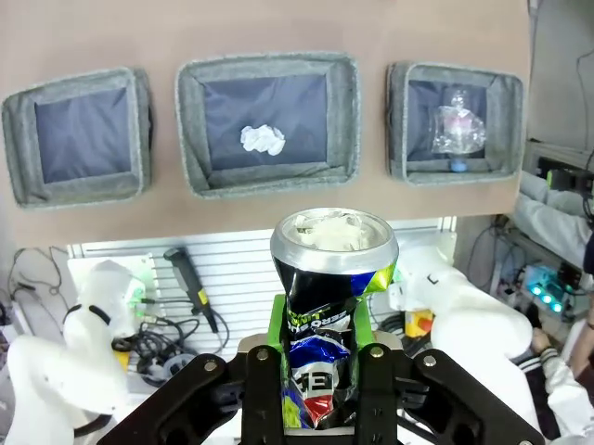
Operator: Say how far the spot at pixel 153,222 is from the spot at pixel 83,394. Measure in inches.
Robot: I'd say 14 inches.
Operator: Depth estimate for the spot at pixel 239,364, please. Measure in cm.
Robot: Close to 10 centimetres.
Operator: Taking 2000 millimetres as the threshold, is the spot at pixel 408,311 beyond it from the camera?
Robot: nope
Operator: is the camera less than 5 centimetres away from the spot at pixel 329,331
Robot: nope
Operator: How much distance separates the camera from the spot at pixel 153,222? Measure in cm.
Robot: It's roughly 60 centimetres from the lens.
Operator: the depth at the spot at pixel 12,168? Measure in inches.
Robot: The spot at pixel 12,168 sits about 18 inches away.
